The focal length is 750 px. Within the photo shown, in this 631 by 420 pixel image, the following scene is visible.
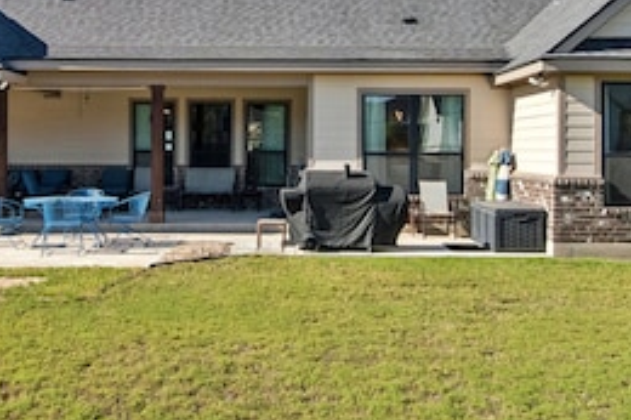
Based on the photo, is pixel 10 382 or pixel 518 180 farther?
pixel 518 180

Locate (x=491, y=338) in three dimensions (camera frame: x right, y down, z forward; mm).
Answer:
(1661, 1196, 7079)

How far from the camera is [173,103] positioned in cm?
1727

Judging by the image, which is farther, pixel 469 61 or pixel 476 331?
pixel 469 61

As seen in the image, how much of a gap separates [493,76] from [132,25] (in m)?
7.53

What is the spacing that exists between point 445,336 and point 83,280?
4.83 m

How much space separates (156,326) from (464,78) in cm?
890

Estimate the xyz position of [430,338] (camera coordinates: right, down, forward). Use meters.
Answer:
(1.09, 1.19, 7.08)

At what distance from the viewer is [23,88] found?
16164 mm

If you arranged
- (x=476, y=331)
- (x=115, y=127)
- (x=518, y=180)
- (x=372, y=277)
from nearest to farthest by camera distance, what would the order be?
1. (x=476, y=331)
2. (x=372, y=277)
3. (x=518, y=180)
4. (x=115, y=127)

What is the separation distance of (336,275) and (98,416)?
17.2ft

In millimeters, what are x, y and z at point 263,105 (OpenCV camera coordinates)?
(-1198, -2449, 17261)

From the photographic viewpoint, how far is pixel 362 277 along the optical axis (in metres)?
9.94

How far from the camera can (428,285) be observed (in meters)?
9.52

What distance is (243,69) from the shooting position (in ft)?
45.6

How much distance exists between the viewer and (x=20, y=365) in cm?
617

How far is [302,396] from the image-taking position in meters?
5.53

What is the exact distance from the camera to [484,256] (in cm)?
1170

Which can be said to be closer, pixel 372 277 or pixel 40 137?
pixel 372 277

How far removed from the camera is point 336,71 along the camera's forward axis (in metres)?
13.8

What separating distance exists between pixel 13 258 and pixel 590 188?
881 centimetres

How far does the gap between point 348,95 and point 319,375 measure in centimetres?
878

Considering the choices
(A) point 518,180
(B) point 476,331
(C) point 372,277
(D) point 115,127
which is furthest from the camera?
(D) point 115,127
